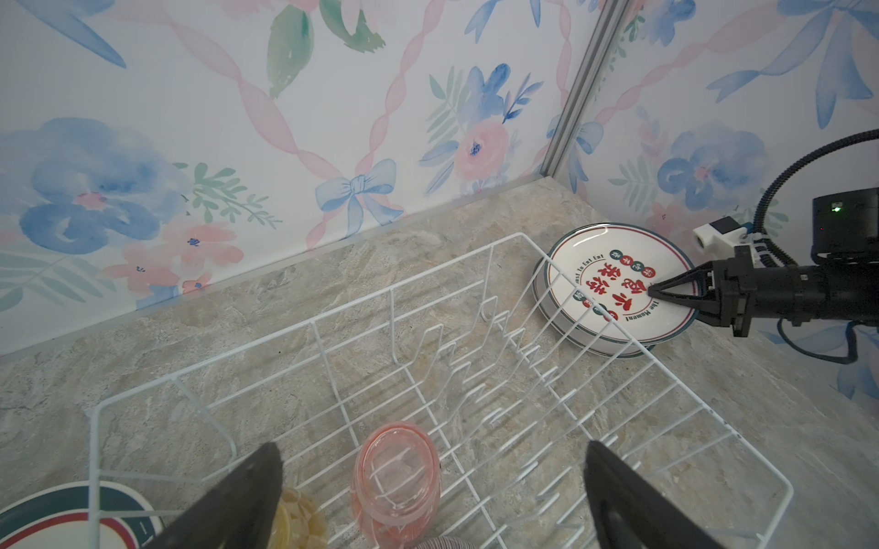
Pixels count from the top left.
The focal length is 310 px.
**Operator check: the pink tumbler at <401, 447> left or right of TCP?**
Going by the photo, left.

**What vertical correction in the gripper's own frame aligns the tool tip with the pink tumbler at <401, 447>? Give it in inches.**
Move the gripper 5.1 inches down.

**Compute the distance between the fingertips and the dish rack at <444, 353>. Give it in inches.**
My estimate: 12.8 inches.

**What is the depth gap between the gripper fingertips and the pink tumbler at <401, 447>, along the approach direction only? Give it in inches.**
4.0 inches ahead.

